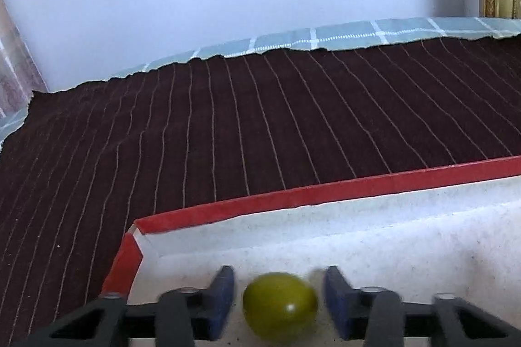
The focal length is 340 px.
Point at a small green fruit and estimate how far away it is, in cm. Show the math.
Position in the image: (280, 312)
Endpoints: (242, 307), (318, 307)
Apparent span = 318 − 242 = 76 px
Real span ≈ 3.3 cm
Depth = focal length × real span / apparent span = 340 × 3.3 / 76 = 14.8 cm
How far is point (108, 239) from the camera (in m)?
0.23
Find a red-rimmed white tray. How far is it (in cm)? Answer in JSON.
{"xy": [329, 192], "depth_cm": 17.7}
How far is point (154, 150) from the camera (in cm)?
30.2
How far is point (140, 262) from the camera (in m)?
0.18
